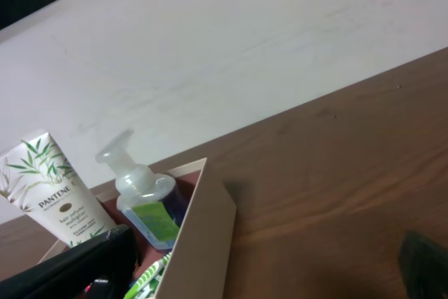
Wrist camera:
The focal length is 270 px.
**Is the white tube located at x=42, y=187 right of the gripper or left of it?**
Left

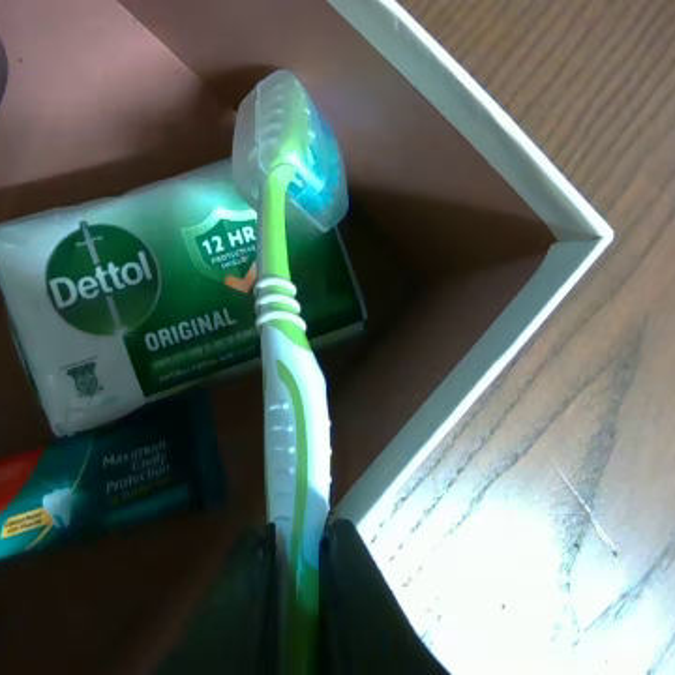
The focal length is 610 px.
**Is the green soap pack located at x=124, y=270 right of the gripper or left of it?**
Left

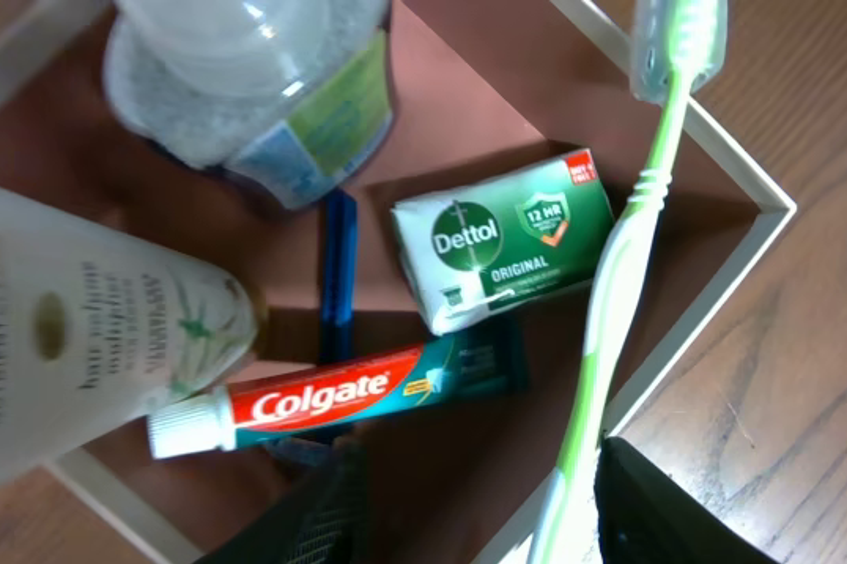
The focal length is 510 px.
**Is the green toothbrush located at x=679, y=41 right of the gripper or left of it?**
Right

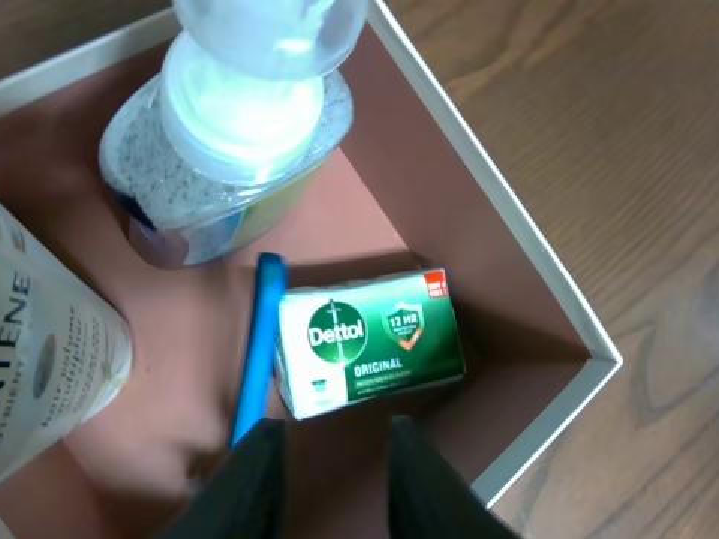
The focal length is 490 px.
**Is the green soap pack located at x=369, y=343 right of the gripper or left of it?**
Right

